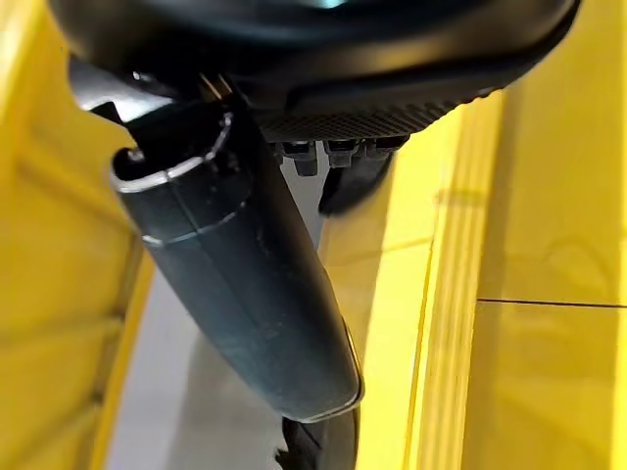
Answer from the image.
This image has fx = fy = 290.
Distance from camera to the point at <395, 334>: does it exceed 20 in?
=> No.
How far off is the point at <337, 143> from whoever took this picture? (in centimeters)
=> 11.1 cm.
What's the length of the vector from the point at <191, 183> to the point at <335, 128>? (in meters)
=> 0.037 m.
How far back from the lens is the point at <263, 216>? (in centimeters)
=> 6.2 cm.
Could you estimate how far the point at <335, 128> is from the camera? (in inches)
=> 2.8 in.
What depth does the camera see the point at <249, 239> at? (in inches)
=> 2.4 in.
